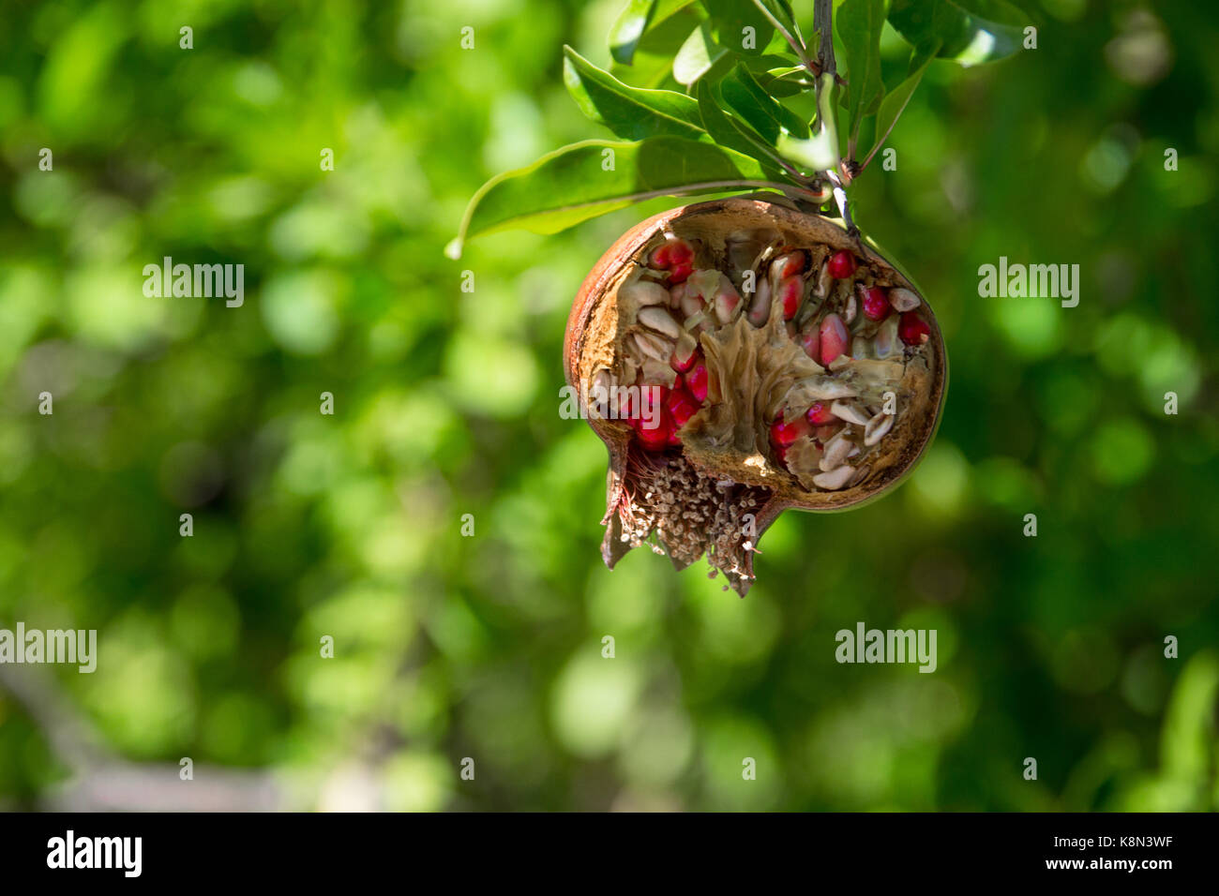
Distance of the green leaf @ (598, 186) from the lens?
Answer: Depth: 23.4cm.
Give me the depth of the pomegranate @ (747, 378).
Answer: Looks like 27.4cm.
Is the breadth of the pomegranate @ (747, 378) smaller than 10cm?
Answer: yes
